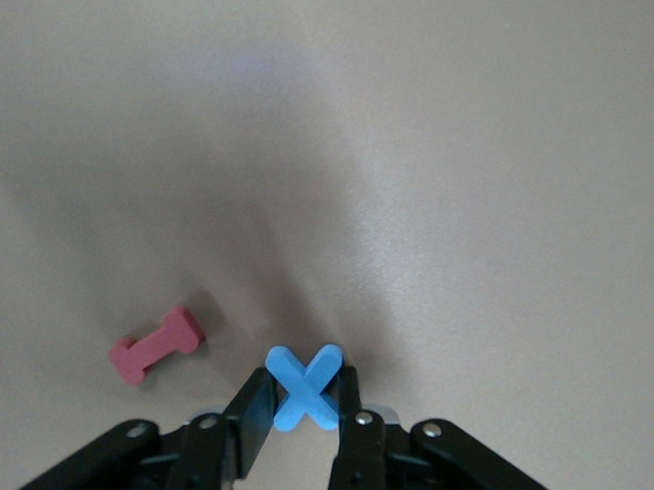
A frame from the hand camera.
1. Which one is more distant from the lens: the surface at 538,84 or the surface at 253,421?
the surface at 538,84
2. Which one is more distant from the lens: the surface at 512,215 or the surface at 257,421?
the surface at 512,215
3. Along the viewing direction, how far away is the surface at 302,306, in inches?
~6.0 inches
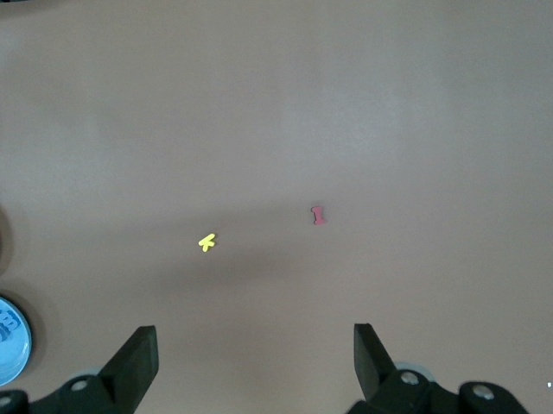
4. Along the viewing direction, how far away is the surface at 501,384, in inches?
~24.4 inches
